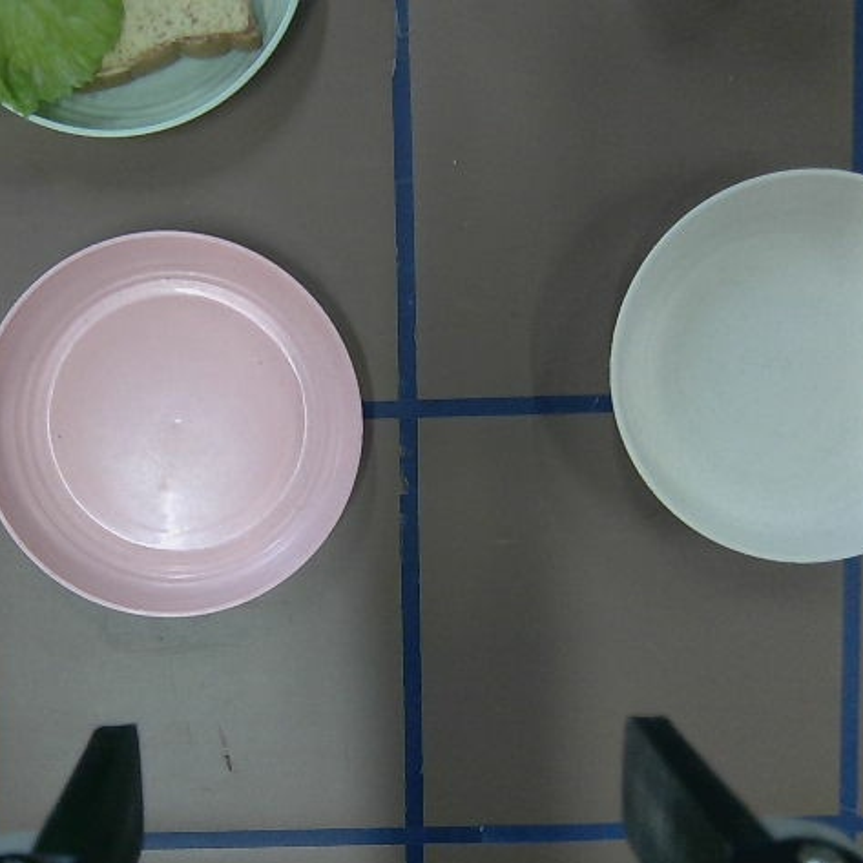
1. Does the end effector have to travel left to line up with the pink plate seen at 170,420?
Yep
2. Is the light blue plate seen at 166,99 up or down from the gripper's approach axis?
Up
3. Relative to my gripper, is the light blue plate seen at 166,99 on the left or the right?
Left
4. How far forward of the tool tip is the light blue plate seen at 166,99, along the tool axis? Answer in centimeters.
30.9 cm
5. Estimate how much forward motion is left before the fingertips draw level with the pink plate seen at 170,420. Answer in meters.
0.309 m
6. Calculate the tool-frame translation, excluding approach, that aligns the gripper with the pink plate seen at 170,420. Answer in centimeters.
Left 9.2 cm; up 3.4 cm
